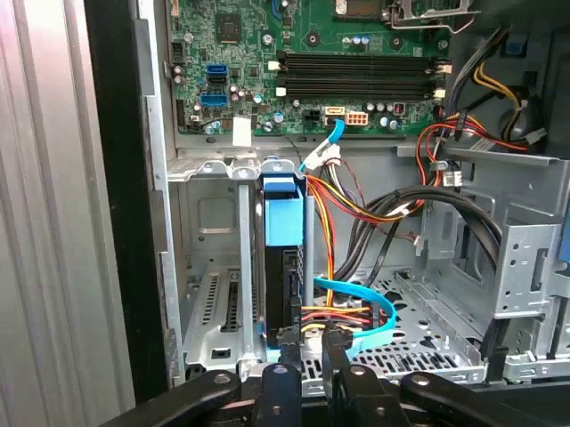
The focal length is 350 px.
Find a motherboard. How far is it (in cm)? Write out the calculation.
Pixel: (294, 66)
Opposite edges: (172, 68), (448, 68)
Span in pixels = 448 − 172 = 276 px
Actual span ≈ 23.5 cm
Depth = focal length × actual span / span in pixels = 350 × 23.5 / 276 = 29.8 cm
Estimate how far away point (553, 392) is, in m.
0.231
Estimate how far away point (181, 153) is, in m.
0.328
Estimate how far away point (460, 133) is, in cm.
29.7
